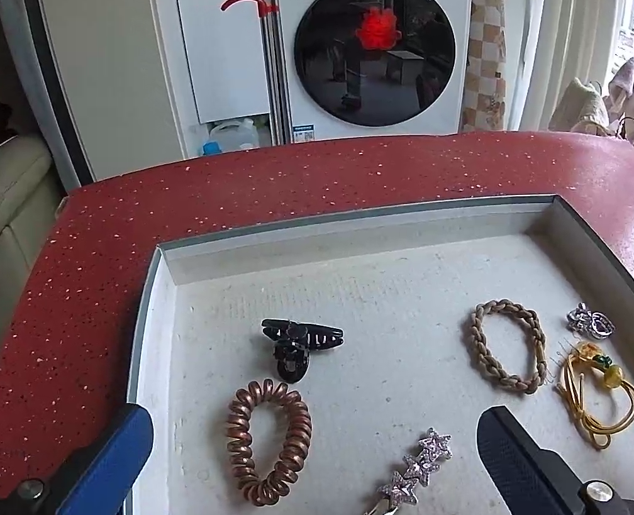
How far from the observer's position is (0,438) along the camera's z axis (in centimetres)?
16.3

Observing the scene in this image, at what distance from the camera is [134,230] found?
0.31m

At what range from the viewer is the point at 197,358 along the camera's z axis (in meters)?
0.20

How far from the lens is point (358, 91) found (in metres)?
1.12

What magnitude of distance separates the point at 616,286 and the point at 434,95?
111.1 cm

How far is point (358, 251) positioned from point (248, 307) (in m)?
0.08

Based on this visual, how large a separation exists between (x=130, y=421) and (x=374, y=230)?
0.623 ft

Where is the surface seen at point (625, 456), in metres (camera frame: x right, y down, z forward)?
(0.165, 0.100, 0.136)

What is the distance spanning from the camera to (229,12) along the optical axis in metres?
0.93

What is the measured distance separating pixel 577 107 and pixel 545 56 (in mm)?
385

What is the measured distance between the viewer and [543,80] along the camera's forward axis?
0.99 metres

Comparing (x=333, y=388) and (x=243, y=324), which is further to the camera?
(x=243, y=324)

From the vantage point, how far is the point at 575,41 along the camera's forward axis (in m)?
0.82

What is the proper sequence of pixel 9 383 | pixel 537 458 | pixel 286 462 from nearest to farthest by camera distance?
pixel 537 458 < pixel 286 462 < pixel 9 383

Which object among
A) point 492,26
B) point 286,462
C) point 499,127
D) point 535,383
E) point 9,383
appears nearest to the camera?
point 286,462

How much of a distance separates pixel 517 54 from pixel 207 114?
1.14m

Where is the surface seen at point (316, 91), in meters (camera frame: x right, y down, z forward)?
(0.000, -0.505, 1.103)

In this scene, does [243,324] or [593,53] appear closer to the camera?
[243,324]

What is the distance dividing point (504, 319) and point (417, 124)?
44.56 inches

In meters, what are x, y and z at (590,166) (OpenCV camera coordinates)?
(0.323, -0.117, 0.369)

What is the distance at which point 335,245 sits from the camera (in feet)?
0.82

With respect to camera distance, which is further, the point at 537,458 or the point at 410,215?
the point at 410,215

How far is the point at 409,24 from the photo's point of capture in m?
0.98
